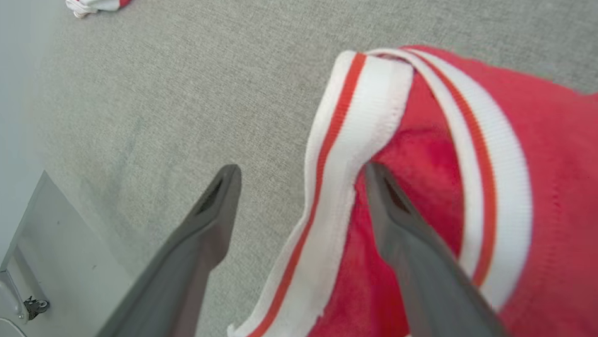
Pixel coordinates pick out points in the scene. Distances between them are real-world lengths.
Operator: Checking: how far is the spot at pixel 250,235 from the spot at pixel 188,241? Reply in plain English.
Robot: Straight-line distance, the spot at pixel 250,235 to the spot at pixel 188,241: 120 mm.
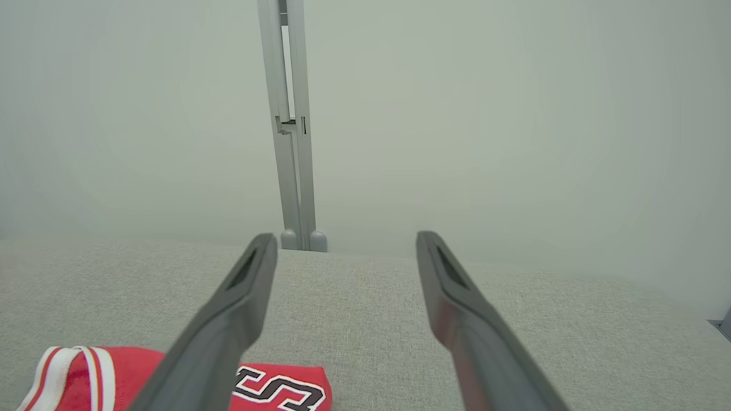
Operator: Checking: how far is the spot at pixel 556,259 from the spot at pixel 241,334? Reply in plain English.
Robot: Straight-line distance, the spot at pixel 556,259 to the spot at pixel 241,334: 826 mm.
